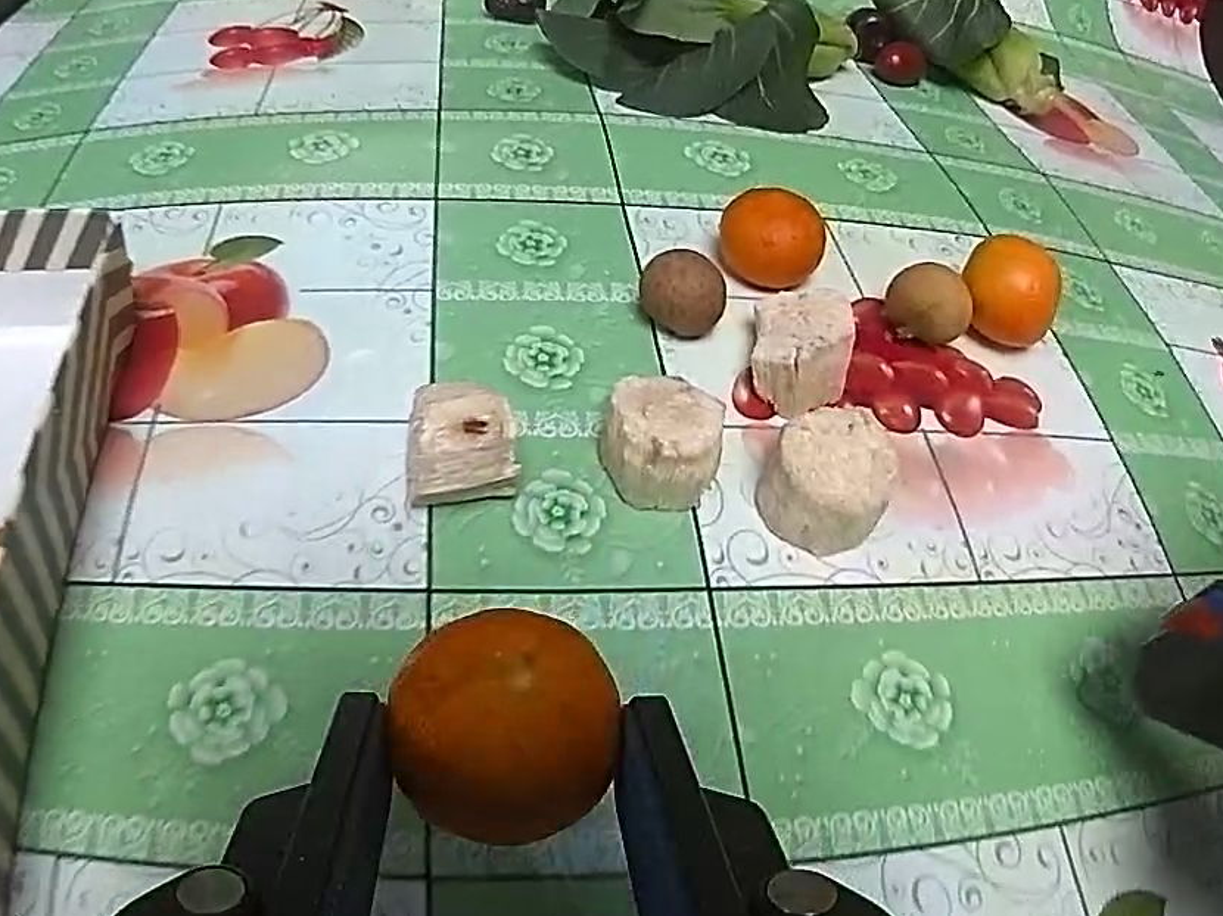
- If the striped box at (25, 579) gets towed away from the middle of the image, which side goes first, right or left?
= left
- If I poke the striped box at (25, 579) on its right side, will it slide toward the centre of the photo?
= no
